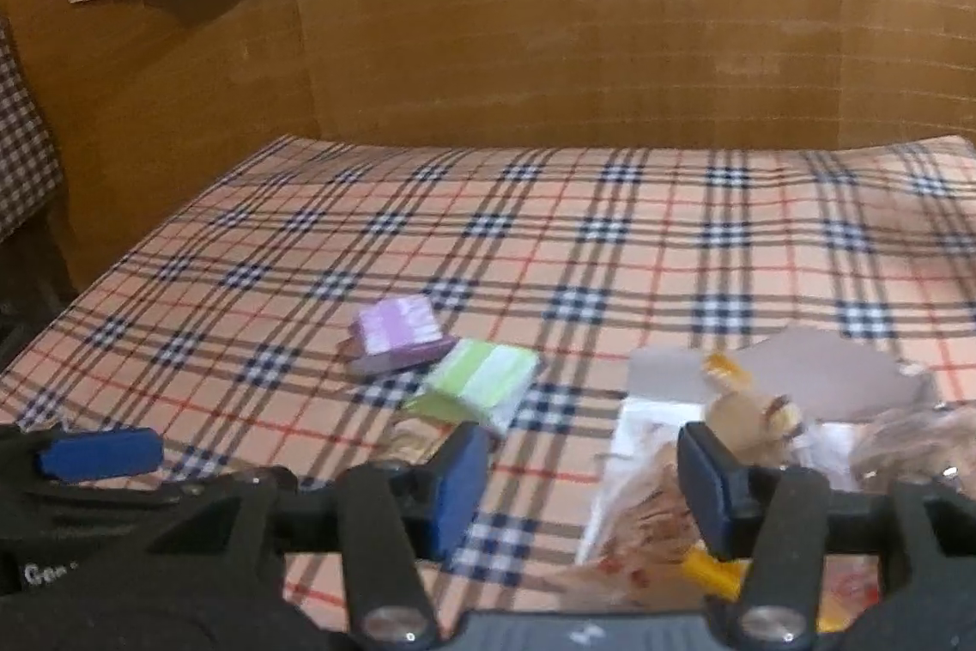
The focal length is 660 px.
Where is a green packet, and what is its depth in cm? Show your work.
Position in the image: (481, 383)
Edges: (431, 371), (525, 395)
Size in pixels = √((525 − 431)² + (395 − 371)²) = 97 px
Real size ≈ 5.6 cm
Depth = focal length × real size ÷ size in pixels = 660 × 5.6 ÷ 97 = 38.1 cm
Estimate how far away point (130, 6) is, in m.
0.78
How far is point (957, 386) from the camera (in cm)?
34.9
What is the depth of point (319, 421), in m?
0.36
